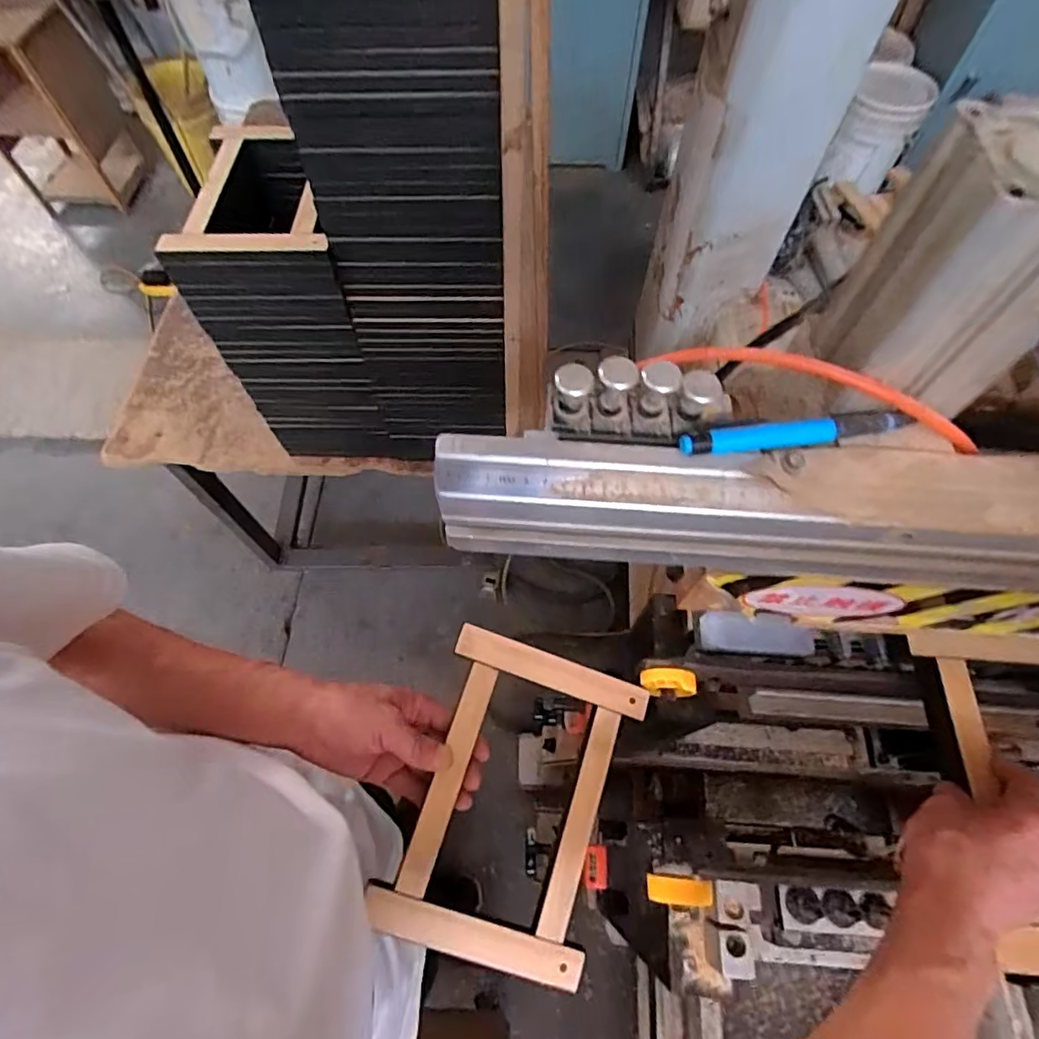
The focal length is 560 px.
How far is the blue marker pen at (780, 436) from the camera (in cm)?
28.9
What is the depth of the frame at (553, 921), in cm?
47.1
